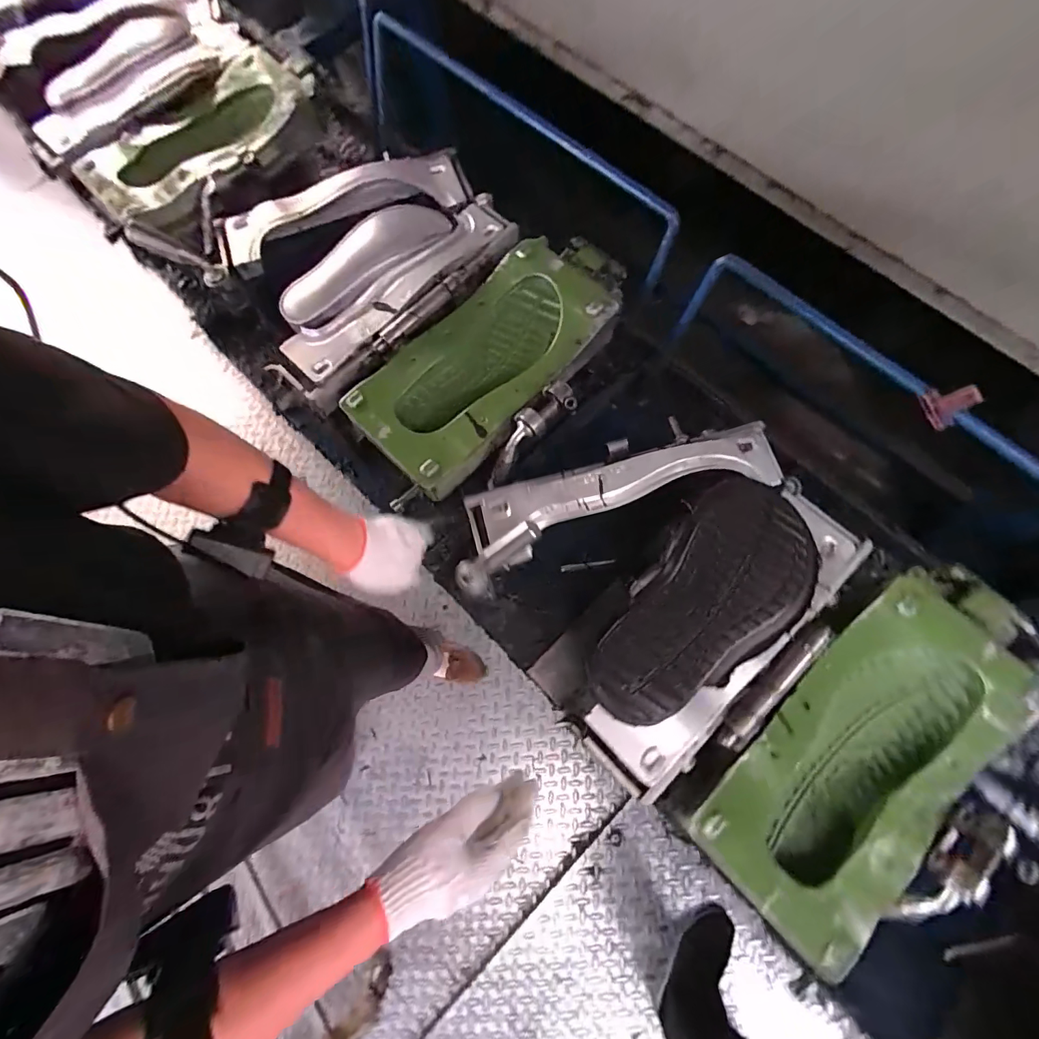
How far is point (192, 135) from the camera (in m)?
0.686
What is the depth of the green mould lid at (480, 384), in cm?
61.7
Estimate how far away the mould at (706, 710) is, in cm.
50.5
